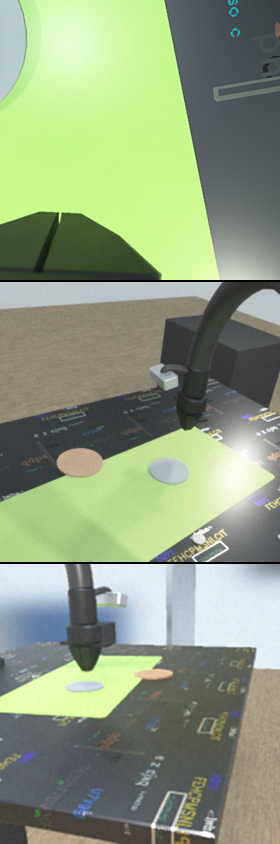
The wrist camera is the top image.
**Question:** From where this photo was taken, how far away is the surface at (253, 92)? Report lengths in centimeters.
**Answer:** 18.2 centimeters

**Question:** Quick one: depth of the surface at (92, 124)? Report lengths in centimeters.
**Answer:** 17.5 centimeters

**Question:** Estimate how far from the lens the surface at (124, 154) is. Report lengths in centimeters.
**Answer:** 18.1 centimeters

